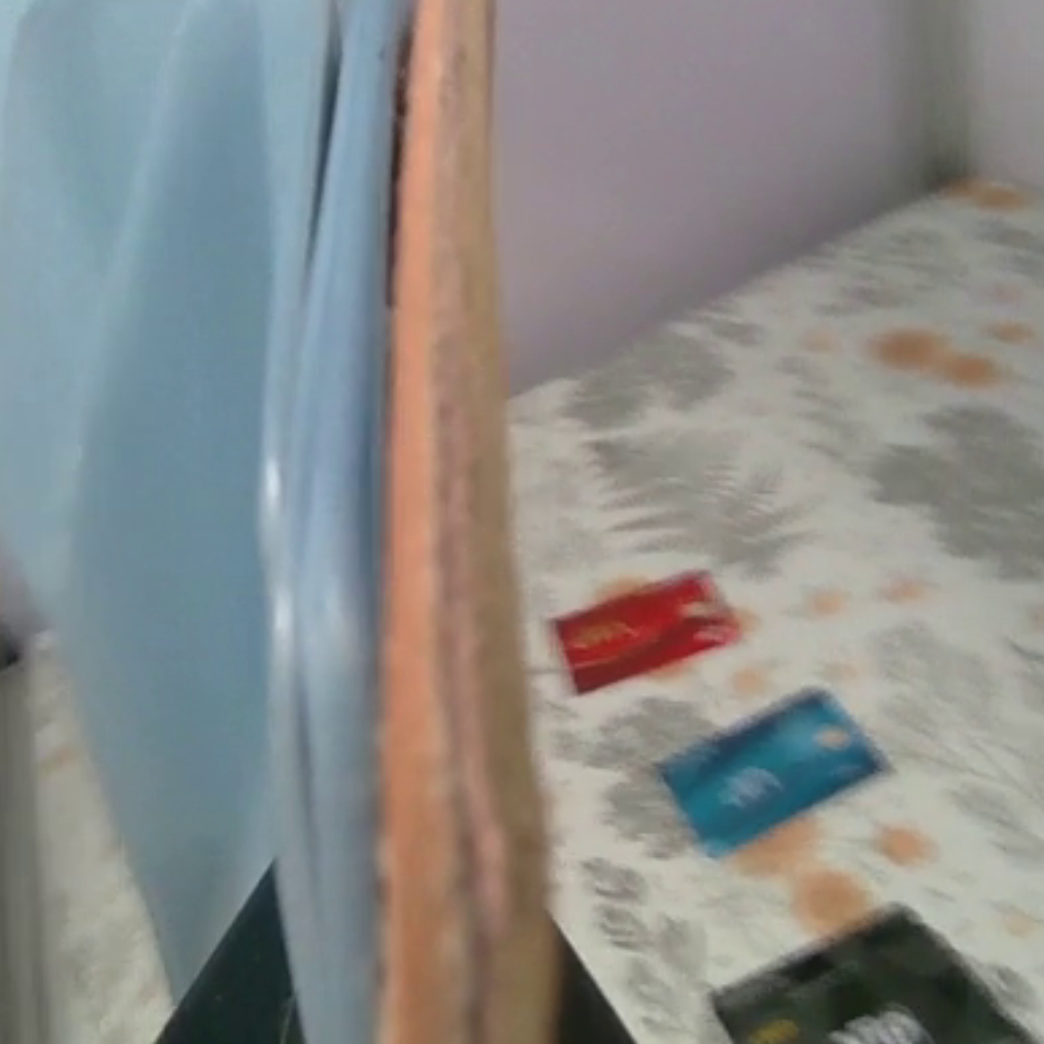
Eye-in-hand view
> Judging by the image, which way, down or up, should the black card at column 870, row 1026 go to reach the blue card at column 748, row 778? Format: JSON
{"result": "up"}
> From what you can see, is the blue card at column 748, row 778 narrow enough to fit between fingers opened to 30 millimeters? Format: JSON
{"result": false}
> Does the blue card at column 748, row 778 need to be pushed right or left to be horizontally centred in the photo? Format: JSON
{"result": "left"}
